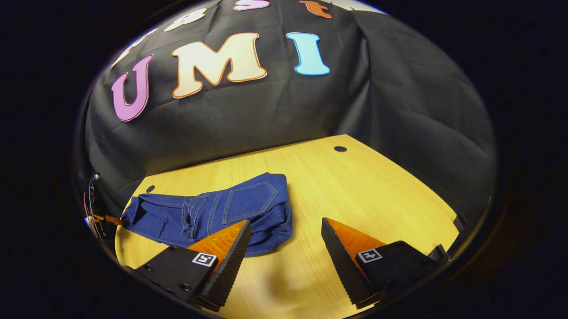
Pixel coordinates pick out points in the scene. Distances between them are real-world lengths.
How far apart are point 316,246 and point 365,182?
25.7 cm

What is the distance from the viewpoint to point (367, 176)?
0.394 meters

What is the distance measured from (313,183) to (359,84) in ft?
2.275

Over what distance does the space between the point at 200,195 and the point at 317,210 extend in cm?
33.3

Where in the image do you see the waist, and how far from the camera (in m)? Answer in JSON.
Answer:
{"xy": [263, 209], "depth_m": 0.264}

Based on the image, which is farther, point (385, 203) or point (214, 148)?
point (214, 148)

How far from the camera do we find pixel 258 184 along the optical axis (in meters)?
0.353

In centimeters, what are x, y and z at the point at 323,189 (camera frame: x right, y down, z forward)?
(11.3, 8.2, 38.0)

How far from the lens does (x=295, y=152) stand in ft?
1.923

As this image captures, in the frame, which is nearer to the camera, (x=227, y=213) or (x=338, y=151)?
(x=227, y=213)

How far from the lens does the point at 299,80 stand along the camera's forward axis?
1.643 feet

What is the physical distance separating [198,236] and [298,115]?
0.603 m

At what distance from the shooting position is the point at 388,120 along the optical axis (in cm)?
64.6

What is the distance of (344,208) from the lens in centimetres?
30.7

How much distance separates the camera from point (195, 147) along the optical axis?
521mm

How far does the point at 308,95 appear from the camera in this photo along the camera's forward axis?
1.784 ft

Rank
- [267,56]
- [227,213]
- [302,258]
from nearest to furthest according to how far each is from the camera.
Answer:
[302,258] < [227,213] < [267,56]

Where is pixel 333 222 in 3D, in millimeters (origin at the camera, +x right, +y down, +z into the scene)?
(53, 70, 130)
